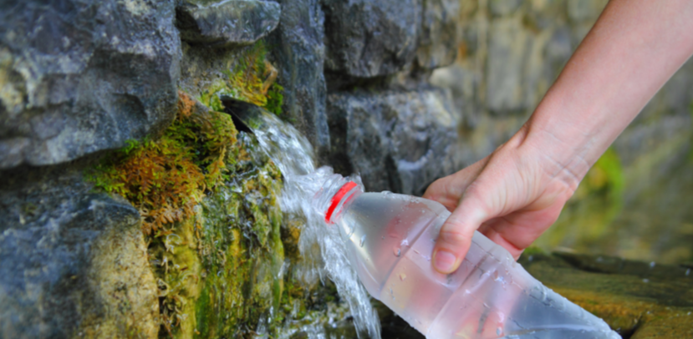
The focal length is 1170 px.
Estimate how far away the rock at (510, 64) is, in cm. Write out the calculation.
Edge pixels: (508, 17), (503, 112)
Actual size ≈ 11.8 cm
Apparent size = √((508 − 503)² + (112 − 17)²) = 95 px
Depth = focal length × actual size ÷ apparent size = 1170 × 11.8 ÷ 95 = 145.3 cm
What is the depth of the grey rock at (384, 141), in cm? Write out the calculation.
Edge pixels: (330, 141), (457, 141)
Actual size ≈ 9.9 cm
Apparent size = 457 − 330 = 127 px
Depth = focal length × actual size ÷ apparent size = 1170 × 9.9 ÷ 127 = 91.2 cm
